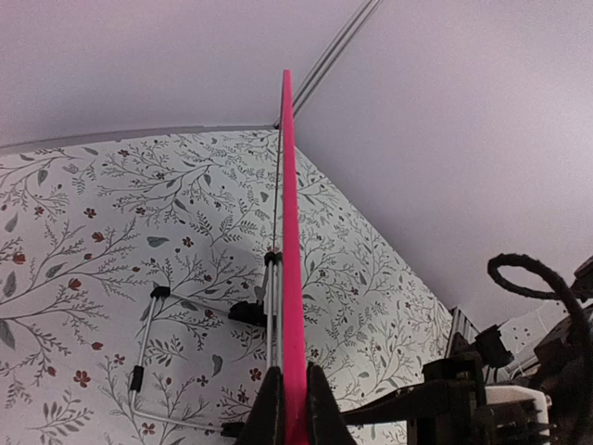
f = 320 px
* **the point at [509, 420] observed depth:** 79 mm.
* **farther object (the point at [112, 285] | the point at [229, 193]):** The point at [229, 193].
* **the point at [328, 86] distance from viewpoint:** 831 mm.
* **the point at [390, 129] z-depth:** 767 mm.
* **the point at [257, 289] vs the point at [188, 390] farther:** The point at [257, 289].
